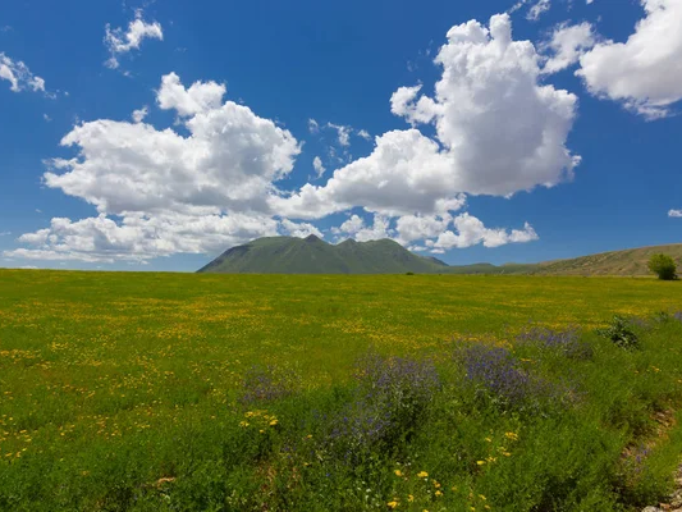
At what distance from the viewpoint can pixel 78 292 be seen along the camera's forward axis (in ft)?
141

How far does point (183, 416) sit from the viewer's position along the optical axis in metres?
11.7

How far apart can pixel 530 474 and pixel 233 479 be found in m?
5.44

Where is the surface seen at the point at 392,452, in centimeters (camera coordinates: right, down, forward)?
(118, 459, 891)

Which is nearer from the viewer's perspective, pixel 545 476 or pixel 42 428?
pixel 545 476

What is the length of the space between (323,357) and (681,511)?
13.7m

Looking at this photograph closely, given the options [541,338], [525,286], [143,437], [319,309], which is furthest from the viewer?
[525,286]

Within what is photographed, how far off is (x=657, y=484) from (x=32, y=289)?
56.3 metres

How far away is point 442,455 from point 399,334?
55.9 feet

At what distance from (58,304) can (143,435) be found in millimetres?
32140

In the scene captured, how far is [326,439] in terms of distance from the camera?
8.53m

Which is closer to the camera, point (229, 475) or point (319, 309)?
point (229, 475)

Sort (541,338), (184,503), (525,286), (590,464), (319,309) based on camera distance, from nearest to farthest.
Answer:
(184,503) < (590,464) < (541,338) < (319,309) < (525,286)

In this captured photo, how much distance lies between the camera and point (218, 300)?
135ft

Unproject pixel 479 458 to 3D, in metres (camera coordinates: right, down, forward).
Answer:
(3.04, 4.49, 8.52)

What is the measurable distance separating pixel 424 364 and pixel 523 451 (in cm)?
506

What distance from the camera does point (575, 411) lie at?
10465mm

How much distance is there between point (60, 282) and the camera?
176 feet

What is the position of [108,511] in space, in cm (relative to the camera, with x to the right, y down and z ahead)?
(-415, 455, 659)

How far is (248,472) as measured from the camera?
7.40 meters

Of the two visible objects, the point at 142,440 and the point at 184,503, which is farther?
the point at 142,440

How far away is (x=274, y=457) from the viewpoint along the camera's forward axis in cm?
850

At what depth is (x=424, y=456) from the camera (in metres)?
8.44
